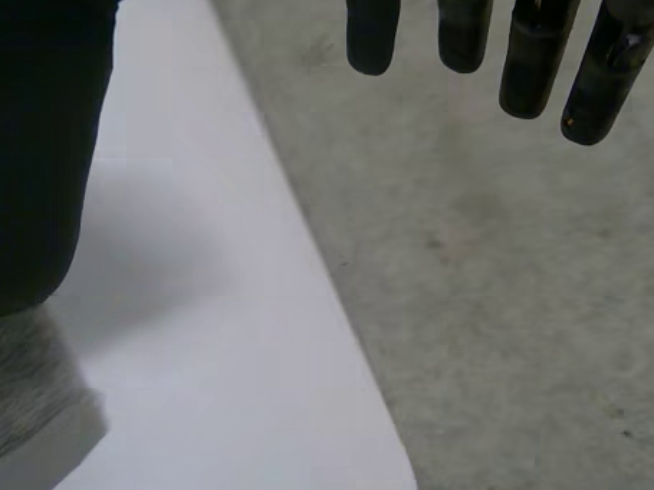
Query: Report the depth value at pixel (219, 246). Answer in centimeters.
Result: 38.9 centimeters
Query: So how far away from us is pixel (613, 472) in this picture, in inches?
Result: 20.4 inches
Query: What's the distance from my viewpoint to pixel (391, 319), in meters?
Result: 0.552 meters
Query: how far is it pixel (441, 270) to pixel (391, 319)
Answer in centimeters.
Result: 7.0 centimeters
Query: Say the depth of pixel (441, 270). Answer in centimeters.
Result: 52.8 centimeters
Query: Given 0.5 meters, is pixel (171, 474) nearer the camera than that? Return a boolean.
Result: true
